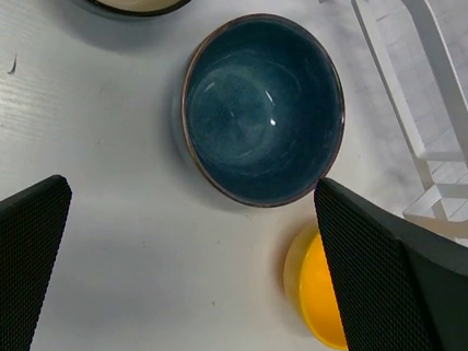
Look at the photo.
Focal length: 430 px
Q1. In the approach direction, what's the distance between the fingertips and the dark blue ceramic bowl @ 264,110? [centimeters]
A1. Approximately 17.3 centimeters

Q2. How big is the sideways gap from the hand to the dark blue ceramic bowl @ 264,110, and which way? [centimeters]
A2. Right: 5.3 centimeters

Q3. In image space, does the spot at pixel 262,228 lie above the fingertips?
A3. No

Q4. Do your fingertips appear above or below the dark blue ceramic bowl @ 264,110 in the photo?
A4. Below

